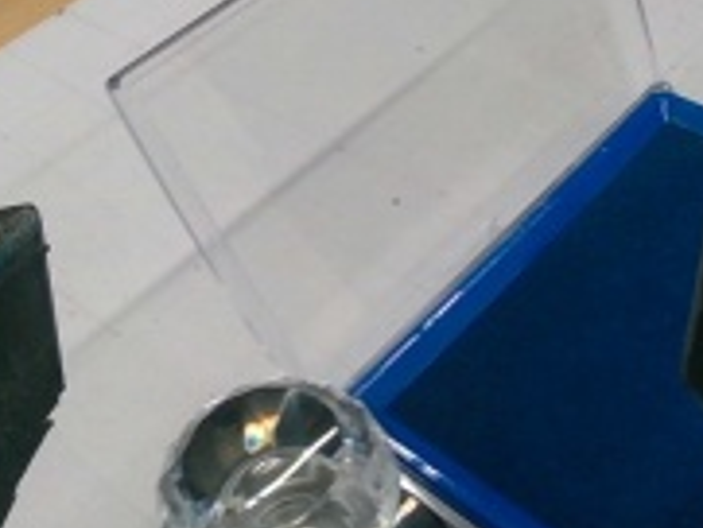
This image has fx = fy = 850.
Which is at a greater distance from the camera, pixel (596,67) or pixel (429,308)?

Pixel (596,67).

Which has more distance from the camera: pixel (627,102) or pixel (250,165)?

Pixel (627,102).

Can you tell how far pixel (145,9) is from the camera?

Approximately 33.4 centimetres.

